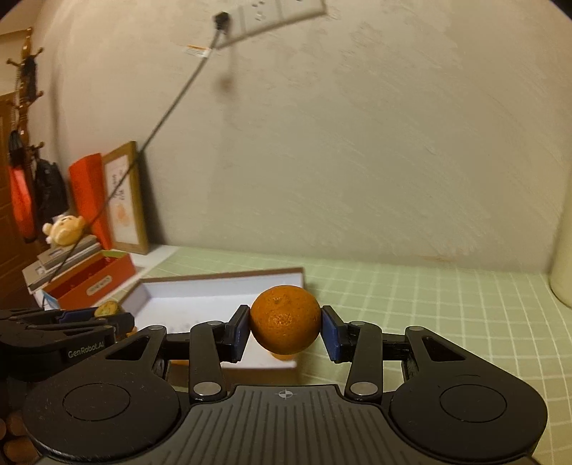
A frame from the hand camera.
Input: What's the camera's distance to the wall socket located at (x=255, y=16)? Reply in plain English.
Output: The camera is 15 inches from the wall socket located at (x=255, y=16).
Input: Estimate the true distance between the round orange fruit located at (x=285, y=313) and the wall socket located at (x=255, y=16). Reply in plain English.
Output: That's roughly 22 inches.
